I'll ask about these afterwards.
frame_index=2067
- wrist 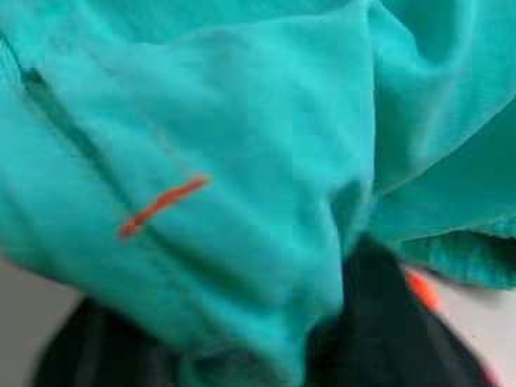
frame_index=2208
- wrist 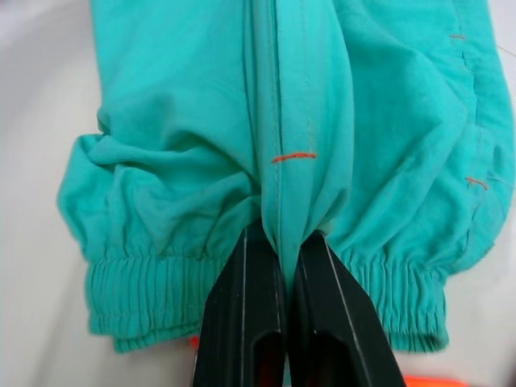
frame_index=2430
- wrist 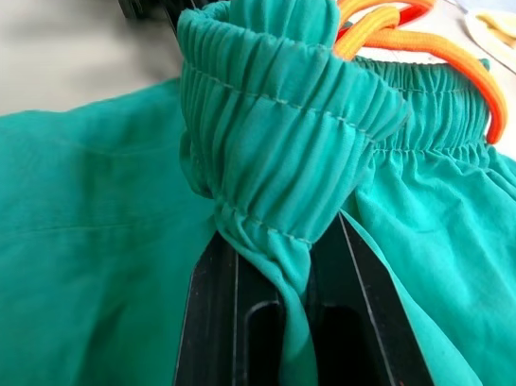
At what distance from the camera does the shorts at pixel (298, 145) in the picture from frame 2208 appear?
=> 70 millimeters
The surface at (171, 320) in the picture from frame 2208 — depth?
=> 98 millimeters
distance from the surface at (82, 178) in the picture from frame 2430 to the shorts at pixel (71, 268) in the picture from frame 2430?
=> 35 millimeters
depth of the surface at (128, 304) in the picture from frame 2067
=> 61 millimeters
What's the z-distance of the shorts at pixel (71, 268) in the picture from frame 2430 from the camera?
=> 112 millimeters
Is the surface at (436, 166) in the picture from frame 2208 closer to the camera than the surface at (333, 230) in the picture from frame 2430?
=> No
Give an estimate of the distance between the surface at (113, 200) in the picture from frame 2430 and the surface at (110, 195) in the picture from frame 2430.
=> 3 millimeters
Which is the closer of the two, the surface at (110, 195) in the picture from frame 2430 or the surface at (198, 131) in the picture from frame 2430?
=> The surface at (198, 131) in the picture from frame 2430
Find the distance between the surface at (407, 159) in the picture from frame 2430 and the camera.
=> 117 millimeters
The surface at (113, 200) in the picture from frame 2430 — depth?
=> 132 millimeters
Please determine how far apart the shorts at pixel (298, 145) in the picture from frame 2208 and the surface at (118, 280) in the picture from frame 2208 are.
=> 76 millimeters
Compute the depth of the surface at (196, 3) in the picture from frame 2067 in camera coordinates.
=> 99 millimeters
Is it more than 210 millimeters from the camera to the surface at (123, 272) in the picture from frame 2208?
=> No
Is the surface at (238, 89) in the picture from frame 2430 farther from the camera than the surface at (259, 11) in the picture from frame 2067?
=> No
